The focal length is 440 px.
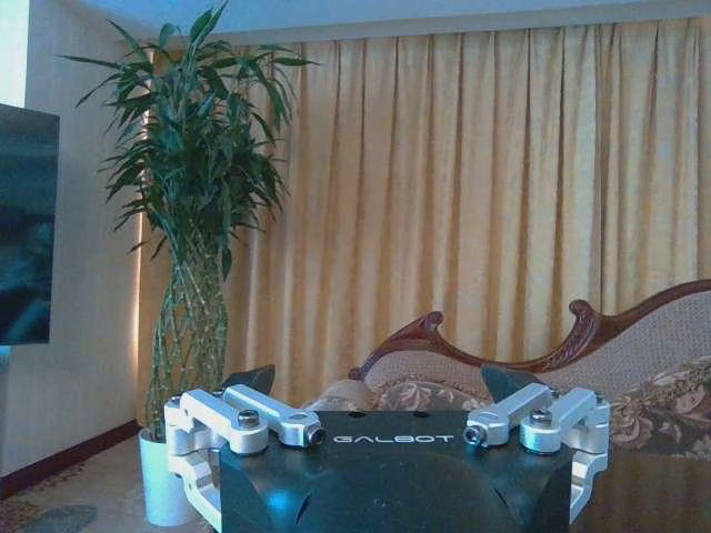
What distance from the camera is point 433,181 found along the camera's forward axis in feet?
7.601

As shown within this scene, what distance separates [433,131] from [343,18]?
0.715m

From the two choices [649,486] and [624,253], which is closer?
[649,486]

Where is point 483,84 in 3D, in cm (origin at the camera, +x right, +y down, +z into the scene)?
(65.9, -98.2, 227.9)

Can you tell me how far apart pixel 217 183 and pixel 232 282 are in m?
0.839

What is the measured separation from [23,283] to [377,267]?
5.152ft

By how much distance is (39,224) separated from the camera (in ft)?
5.718

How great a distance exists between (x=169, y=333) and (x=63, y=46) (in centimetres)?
149.0

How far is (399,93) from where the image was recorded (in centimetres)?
236.9

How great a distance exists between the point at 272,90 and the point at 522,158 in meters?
1.284

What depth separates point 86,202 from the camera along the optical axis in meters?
2.245

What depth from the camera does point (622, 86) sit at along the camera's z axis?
7.090 ft

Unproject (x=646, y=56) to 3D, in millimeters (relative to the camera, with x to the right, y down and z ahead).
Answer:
(1428, -1073, 2152)

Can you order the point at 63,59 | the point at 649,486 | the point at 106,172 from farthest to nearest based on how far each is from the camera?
the point at 106,172
the point at 63,59
the point at 649,486

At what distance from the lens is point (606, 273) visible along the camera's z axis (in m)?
2.148

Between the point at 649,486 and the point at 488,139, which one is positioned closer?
the point at 649,486

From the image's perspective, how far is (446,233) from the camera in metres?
2.294

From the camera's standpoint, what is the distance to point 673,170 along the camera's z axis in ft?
6.952

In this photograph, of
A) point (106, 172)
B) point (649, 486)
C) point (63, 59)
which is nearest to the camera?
point (649, 486)

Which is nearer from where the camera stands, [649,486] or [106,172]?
[649,486]

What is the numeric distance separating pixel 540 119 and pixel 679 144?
665 millimetres

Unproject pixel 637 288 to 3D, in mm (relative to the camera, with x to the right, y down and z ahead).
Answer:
(1381, 79, 2149)

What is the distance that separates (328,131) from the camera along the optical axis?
95.95 inches
